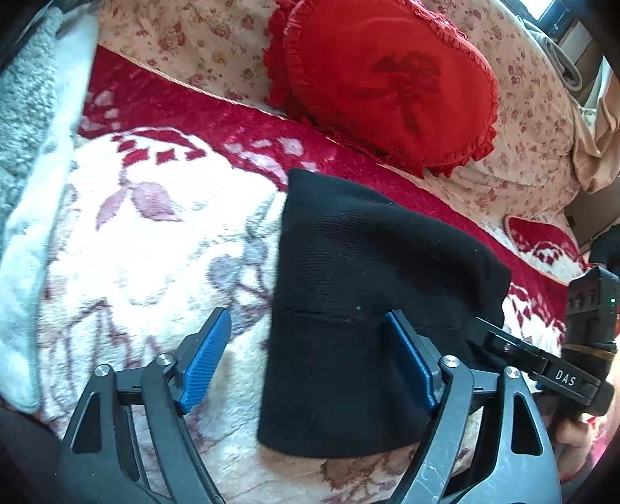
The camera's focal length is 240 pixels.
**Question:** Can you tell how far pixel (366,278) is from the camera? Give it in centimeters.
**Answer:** 12.7 centimeters.

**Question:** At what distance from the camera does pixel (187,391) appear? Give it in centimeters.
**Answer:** 6.3 centimeters.

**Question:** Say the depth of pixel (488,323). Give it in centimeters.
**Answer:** 13.9 centimeters.

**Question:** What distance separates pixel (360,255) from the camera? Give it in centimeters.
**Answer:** 12.8 centimeters.

